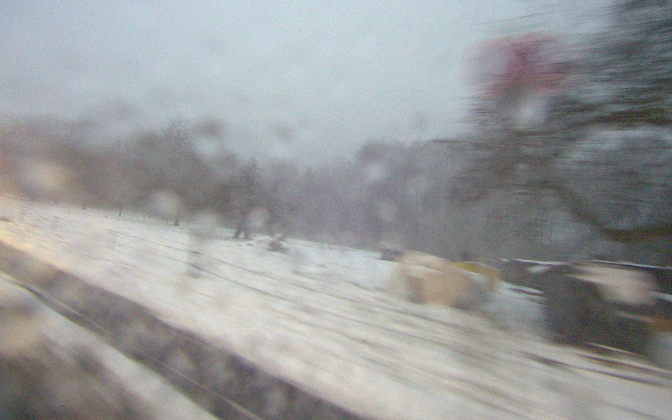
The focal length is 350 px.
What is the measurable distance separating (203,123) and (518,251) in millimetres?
1978

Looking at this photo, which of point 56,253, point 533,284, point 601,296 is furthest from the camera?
point 533,284

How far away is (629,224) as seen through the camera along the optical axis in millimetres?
7133

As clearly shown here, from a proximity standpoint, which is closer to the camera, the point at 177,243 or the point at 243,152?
the point at 243,152

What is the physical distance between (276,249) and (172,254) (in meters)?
8.50

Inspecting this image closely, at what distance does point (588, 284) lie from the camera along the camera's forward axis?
5.75 metres

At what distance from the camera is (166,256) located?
794cm

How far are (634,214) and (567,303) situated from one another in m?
2.80

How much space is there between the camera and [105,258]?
20.3ft

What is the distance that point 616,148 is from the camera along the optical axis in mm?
3677

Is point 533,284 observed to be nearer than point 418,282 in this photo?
No

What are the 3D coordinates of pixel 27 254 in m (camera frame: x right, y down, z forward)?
(-5.56, 0.61, 6.20)

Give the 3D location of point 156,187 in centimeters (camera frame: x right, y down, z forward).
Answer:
(-1445, -247, 2761)

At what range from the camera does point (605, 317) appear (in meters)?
5.49

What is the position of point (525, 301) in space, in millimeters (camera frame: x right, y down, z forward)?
(6596, 2775, 12131)

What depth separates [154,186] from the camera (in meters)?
25.6

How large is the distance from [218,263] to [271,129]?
809cm

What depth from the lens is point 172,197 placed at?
2957 centimetres

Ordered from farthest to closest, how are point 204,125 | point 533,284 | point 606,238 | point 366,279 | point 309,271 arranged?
point 533,284, point 366,279, point 309,271, point 606,238, point 204,125

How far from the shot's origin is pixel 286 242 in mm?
18881

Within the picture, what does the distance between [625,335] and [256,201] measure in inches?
823

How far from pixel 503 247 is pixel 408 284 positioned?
267 inches

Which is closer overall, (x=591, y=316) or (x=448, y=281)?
(x=591, y=316)
